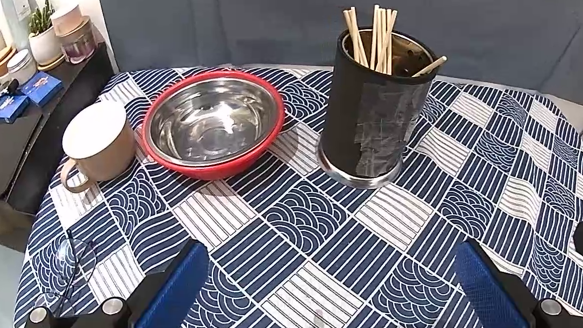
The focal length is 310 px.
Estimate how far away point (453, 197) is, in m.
0.39
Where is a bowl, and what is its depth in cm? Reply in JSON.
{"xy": [208, 127], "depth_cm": 38.5}
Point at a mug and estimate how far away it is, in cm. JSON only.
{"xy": [98, 143], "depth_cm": 28.5}
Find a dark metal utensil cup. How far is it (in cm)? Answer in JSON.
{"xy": [374, 109], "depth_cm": 28.9}
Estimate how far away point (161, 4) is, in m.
0.40
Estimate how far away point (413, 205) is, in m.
0.36
